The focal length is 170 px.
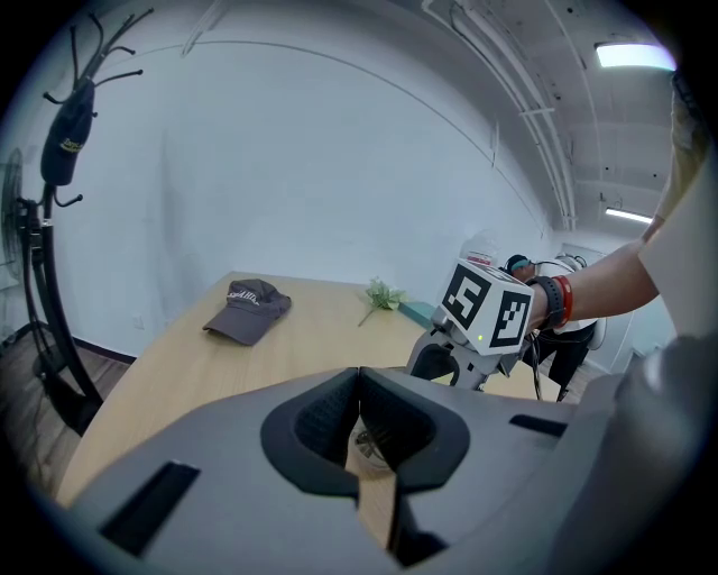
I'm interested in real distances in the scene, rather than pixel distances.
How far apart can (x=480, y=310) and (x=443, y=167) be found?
156.9 centimetres

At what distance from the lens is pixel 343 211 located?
39.03 inches

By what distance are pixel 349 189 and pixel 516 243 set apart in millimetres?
2746

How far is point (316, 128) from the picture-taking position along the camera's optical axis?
775 millimetres

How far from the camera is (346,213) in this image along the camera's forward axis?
39.40 inches

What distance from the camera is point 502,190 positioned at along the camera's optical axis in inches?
62.70

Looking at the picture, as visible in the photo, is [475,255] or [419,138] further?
[475,255]

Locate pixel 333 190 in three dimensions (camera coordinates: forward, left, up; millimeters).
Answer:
(930, 154, 563)

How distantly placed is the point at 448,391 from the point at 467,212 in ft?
6.04

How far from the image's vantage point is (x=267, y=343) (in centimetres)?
34.9

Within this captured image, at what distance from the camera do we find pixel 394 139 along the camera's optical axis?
96.5 cm

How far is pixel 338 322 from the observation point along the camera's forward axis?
0.53m

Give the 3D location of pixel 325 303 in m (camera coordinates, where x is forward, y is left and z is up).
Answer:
(0.671, 0.136, -0.077)

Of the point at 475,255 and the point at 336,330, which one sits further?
the point at 475,255

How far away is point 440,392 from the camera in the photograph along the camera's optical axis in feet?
0.23

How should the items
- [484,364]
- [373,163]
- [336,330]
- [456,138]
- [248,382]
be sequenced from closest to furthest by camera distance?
[484,364], [248,382], [336,330], [373,163], [456,138]

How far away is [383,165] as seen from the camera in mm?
993

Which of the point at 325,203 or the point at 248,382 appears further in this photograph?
the point at 325,203

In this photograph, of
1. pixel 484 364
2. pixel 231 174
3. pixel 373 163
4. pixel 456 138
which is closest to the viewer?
pixel 484 364

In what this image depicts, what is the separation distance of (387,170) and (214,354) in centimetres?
127.6

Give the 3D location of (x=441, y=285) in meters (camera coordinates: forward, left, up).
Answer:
(1.538, -0.785, -0.010)

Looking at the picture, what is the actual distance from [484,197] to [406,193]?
1103 millimetres

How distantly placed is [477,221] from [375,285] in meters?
1.53
